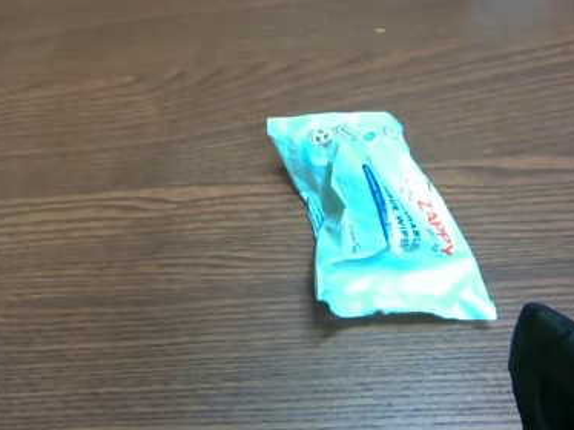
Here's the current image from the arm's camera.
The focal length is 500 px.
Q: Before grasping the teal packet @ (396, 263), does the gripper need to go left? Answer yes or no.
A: no
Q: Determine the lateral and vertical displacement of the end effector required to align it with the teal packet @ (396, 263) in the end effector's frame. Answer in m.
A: 0.074 metres to the right, 0.077 metres down
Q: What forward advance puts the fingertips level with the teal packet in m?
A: 0.118 metres
